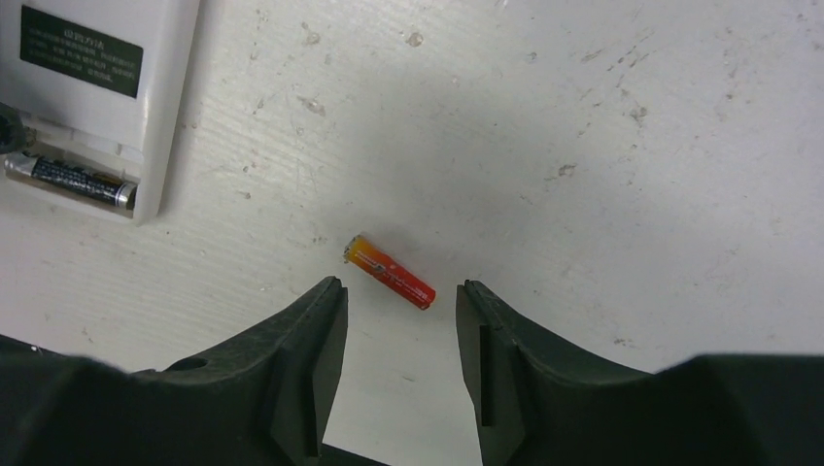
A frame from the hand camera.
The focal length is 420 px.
Input: With x right, y down, z forward as the camera axes, give the position of the battery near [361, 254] relative to the gripper's fingertips in cm.
Output: (-1.6, -0.9, 2.5)
Input: How is the dark label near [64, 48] positioned relative to the gripper's fingertips? Answer with x, y, z in cm, where the camera axes are x right, y down, z forward.
Output: (-10.8, -7.8, -1.5)
